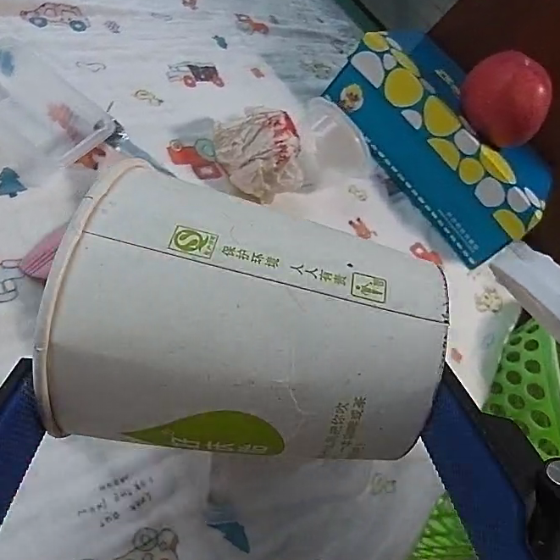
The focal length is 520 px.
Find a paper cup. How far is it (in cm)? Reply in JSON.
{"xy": [212, 321], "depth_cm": 10.3}
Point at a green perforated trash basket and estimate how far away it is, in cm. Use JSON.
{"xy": [546, 390], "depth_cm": 32.0}
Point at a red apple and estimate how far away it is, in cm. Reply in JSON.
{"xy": [508, 91], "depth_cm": 37.9}
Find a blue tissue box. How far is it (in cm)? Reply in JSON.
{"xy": [485, 195], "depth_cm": 40.5}
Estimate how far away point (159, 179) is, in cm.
12.3
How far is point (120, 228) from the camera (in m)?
0.11
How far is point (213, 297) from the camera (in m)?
0.10
